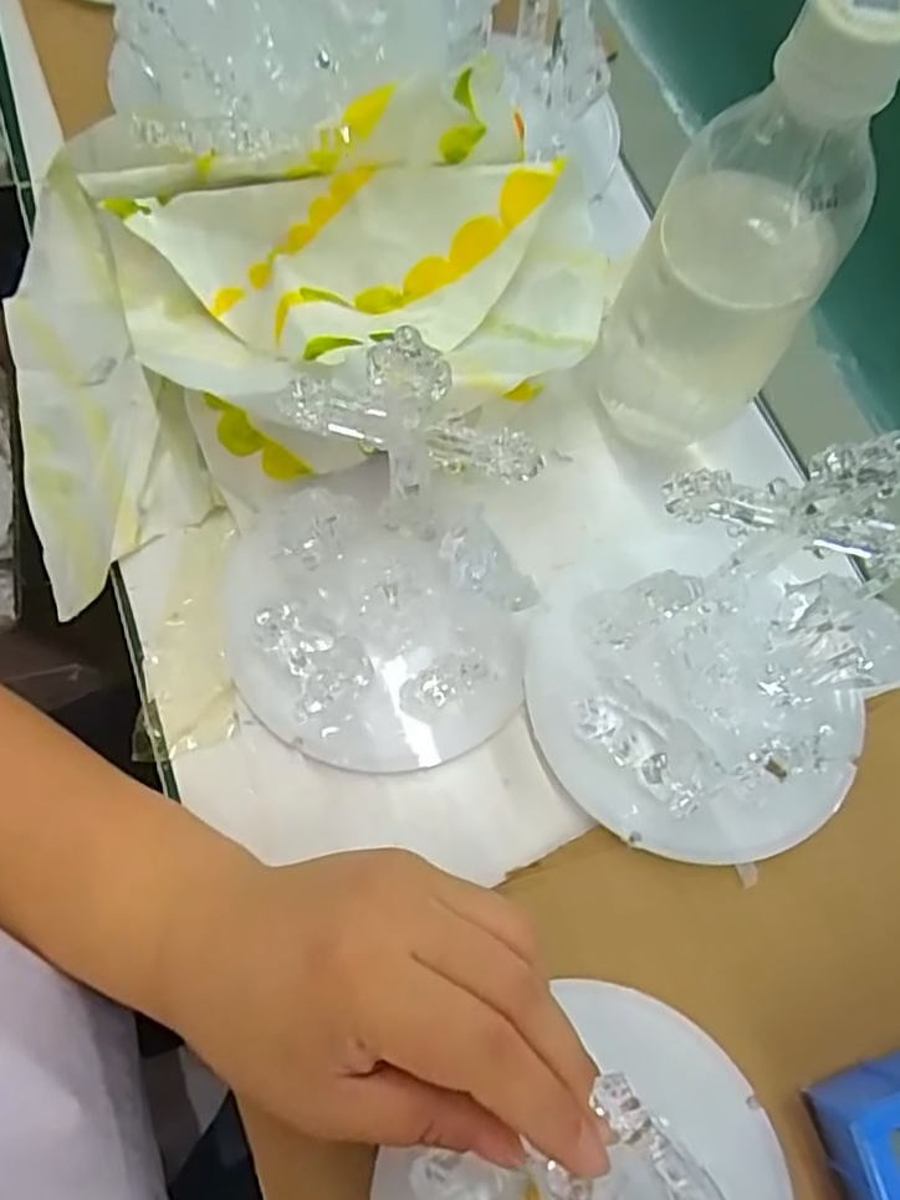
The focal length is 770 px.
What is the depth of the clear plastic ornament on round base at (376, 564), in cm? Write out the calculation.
Edges: (401, 328), (398, 774)
Physical span: about 15.7 cm
Span in pixels = sqrt((401 - 398)^2 + (774 - 328)^2) = 446 px
Depth = focal length * physical span / span in pixels = 770 * 15.7 / 446 = 27.1 cm
